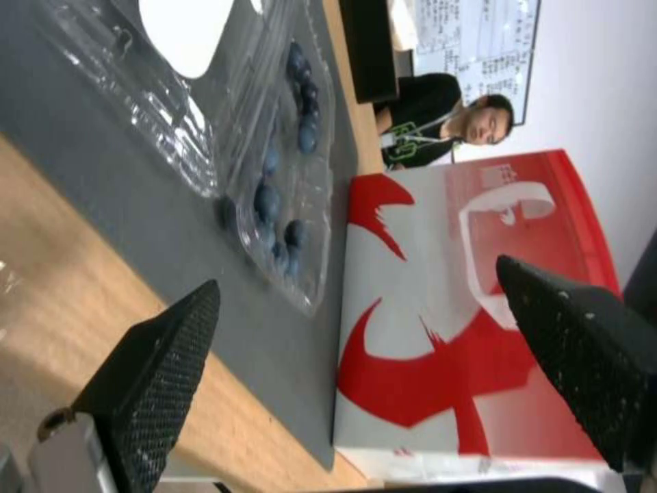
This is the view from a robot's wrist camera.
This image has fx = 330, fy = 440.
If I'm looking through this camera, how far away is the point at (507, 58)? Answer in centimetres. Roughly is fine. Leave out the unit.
235
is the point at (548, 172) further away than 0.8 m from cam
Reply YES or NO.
NO
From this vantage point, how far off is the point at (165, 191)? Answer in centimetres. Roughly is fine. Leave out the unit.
15
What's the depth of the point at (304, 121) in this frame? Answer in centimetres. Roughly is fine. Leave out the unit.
30
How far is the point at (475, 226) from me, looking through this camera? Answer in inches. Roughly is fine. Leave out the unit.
15
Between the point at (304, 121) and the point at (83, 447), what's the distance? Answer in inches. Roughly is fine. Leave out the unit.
10
